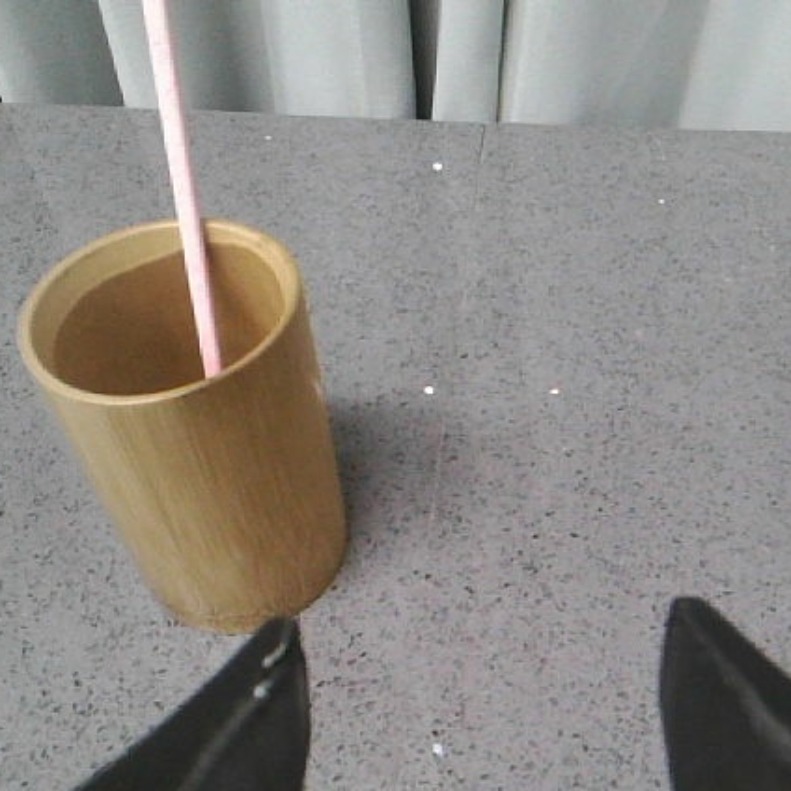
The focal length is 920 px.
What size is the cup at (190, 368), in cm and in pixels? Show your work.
Real size ≈ 14.5 cm
Endpoints: (115, 232), (316, 596)
Size in pixels = √((316 − 115)² + (596 − 232)²) = 416 px
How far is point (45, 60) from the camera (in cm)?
59.3
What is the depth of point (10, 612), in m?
0.346
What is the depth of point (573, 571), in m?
0.357
